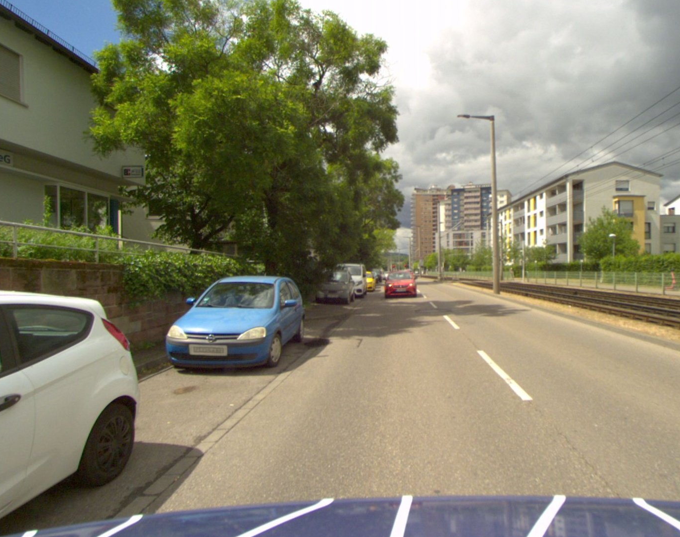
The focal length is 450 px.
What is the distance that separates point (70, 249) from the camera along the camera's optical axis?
7.70 metres

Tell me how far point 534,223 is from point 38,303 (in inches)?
2819

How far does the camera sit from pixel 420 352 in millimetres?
8503

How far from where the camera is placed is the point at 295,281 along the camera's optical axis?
1615cm

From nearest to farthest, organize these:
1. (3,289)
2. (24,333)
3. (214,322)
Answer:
1. (24,333)
2. (3,289)
3. (214,322)

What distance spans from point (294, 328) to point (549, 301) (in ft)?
46.3

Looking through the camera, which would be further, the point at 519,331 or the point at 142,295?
the point at 519,331

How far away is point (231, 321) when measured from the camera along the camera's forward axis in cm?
750

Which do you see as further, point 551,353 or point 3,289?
point 551,353

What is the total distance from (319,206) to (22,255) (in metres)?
7.60

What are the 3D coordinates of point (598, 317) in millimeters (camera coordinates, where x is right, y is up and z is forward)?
(7904, -1496, 12599)

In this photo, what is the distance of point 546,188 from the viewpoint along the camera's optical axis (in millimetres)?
62610

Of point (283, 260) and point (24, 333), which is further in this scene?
point (283, 260)

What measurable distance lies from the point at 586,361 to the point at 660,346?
166 centimetres

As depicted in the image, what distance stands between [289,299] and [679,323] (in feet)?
35.5

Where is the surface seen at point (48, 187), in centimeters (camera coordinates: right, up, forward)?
(-853, 244, 1521)

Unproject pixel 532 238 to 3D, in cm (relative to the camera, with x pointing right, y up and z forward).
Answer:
(3167, 485, 6910)

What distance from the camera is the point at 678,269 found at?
25.8 metres

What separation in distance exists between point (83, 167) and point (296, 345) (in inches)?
407

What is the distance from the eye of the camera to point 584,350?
25.5 ft

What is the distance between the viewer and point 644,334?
9066mm

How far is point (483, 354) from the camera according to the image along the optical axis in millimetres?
7995

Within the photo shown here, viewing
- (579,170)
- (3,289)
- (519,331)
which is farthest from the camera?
(579,170)
